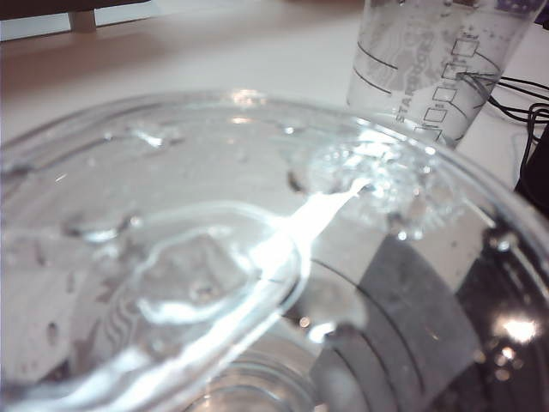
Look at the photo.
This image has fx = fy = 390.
Looking at the point at (500, 97) and the point at (479, 99), the one further back is the point at (500, 97).
In camera coordinates, the point at (465, 111) has a depth of 211 millimetres.
From the viewpoint of this photo, the point at (133, 70) is 343 millimetres away.
The point at (45, 62) lies at roughly 330 millimetres from the camera.
The distance between the lens and the point at (226, 167) is 255 millimetres.
The depth of the point at (232, 202) is 236 millimetres.
